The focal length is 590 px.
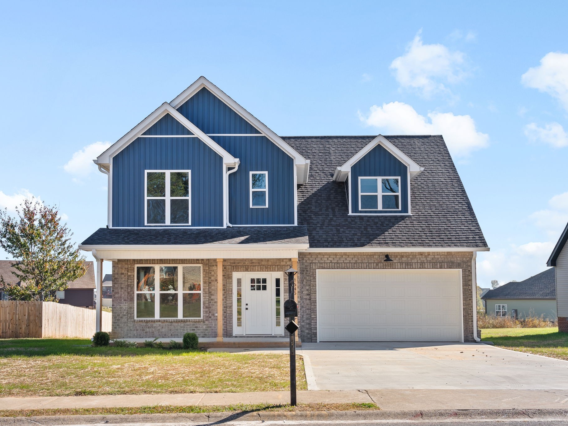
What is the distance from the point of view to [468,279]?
19533 mm

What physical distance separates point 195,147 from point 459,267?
9608 millimetres

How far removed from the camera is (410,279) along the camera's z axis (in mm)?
19713

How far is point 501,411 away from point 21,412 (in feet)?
23.6

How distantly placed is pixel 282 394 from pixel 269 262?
9450 mm

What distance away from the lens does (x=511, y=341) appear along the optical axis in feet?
68.0

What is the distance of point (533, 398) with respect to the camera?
31.1 feet

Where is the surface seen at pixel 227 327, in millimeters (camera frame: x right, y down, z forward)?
(-1839, 3693, 19072)

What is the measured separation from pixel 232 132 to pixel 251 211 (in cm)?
288

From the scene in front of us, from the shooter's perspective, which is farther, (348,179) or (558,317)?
(558,317)

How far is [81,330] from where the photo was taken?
95.5 ft

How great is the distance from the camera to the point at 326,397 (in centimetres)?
952

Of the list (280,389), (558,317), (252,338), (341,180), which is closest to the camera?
(280,389)

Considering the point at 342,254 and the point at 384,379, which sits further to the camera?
the point at 342,254

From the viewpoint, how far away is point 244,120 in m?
20.3

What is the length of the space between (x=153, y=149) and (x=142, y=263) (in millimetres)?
3732

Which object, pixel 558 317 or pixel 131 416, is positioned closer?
pixel 131 416

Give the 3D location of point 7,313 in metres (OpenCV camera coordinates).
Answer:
(-11.34, 4.13, 24.30)

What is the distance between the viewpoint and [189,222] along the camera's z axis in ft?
63.2

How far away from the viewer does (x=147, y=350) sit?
16.1 meters

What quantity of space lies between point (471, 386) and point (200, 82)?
1389cm

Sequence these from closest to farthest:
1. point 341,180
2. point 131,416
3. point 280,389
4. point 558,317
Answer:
point 131,416 < point 280,389 < point 341,180 < point 558,317

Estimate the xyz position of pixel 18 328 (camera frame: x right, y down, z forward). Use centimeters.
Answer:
(-1086, 473, 2425)
